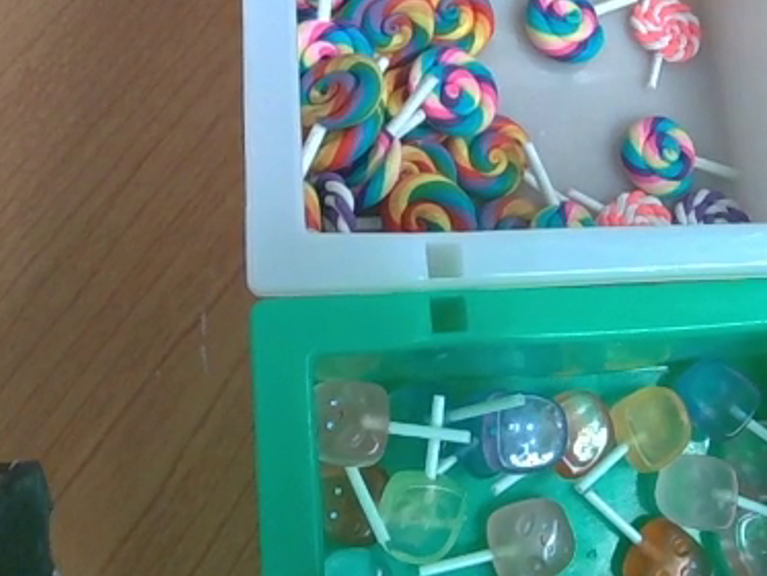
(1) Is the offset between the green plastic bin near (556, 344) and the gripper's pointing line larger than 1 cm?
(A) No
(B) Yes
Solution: B
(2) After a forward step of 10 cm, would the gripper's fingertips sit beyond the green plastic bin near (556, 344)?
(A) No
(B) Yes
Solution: B
